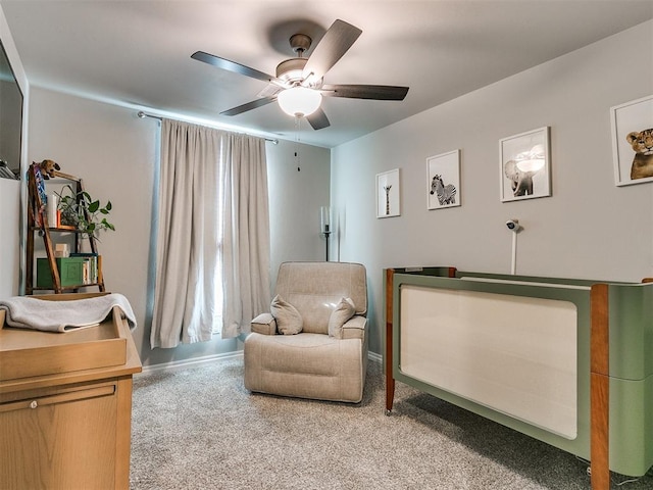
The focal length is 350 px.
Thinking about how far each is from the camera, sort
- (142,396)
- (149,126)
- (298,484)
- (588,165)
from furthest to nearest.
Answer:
(149,126) → (142,396) → (588,165) → (298,484)

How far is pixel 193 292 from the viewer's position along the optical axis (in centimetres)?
320

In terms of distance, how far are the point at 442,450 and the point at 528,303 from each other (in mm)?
958

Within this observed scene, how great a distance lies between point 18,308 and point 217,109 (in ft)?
7.40

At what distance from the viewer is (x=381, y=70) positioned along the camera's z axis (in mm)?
2377

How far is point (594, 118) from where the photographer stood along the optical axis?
205 cm

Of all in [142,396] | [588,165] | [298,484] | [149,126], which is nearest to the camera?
[298,484]

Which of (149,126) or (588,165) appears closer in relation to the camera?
(588,165)

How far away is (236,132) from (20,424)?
124 inches

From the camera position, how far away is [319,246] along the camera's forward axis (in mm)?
4164

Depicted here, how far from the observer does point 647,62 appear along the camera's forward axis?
73.2 inches

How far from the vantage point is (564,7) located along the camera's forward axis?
175 centimetres

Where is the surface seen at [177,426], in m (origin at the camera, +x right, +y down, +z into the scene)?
(-0.93, 1.13, 2.19)

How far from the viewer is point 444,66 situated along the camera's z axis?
2332 mm

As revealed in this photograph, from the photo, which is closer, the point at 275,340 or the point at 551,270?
the point at 551,270

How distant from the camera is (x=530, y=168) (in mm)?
2346

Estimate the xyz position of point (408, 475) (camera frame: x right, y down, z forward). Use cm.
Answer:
(40, 112, 172)

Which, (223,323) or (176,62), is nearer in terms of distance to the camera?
(176,62)

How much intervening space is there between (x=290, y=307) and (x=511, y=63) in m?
2.41

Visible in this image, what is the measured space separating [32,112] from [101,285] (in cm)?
141

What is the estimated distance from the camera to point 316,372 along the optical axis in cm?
251

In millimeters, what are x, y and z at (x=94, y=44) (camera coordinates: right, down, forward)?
(-1378, -1190, 2090)

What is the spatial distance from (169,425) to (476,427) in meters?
1.92
